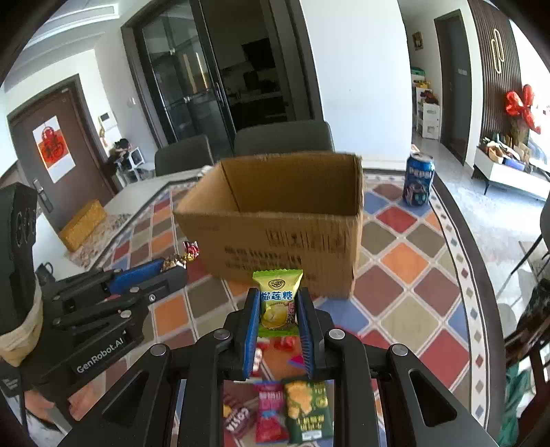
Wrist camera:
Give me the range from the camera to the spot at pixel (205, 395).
About 4.6 centimetres.
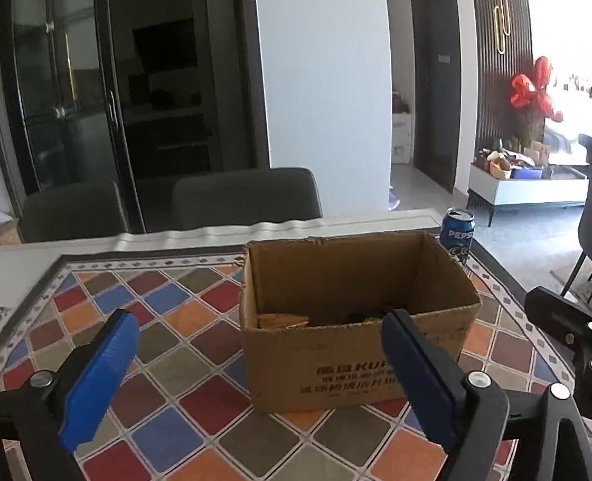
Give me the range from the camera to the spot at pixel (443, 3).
About 220.3 centimetres.
